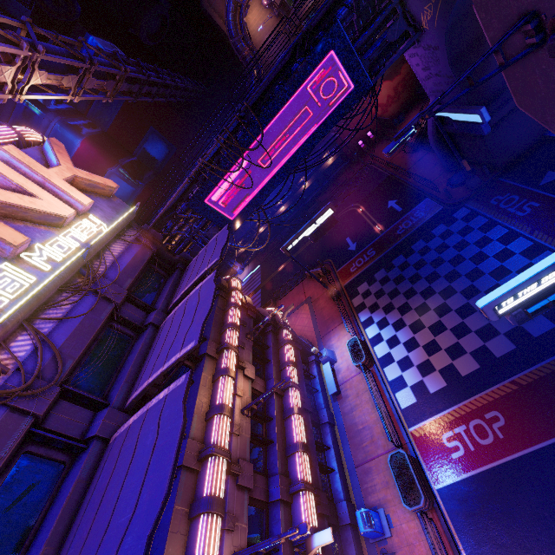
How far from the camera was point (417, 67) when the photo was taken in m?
20.0

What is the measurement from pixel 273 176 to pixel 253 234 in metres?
27.5

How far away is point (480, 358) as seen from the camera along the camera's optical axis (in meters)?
14.1

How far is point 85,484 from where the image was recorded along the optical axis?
24.4ft

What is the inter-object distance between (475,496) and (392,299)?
1190 centimetres

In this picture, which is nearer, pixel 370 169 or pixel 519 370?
pixel 519 370

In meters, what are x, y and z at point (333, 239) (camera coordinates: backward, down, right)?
(-32.75, -4.45, 6.60)

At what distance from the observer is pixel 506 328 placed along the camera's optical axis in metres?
14.1

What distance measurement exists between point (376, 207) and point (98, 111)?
160 feet

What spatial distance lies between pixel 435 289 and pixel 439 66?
14385mm

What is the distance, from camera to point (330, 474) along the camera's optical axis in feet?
50.2

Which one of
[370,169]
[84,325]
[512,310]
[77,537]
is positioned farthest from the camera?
[370,169]

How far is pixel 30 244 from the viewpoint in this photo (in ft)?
31.3

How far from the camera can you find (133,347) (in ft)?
38.2

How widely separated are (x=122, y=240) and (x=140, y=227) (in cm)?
197

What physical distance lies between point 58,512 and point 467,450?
15065 mm

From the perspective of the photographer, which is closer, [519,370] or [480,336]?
[519,370]

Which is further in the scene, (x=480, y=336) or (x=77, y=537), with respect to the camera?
(x=480, y=336)

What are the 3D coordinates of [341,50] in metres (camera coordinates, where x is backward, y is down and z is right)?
(-16.03, -13.10, 3.68)

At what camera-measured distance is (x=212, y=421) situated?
10977 millimetres

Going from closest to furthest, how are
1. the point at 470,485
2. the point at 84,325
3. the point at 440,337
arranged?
the point at 84,325, the point at 470,485, the point at 440,337

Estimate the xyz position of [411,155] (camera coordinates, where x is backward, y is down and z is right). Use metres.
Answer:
(-30.56, -13.42, 14.76)

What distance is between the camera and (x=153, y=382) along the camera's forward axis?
8.52 meters
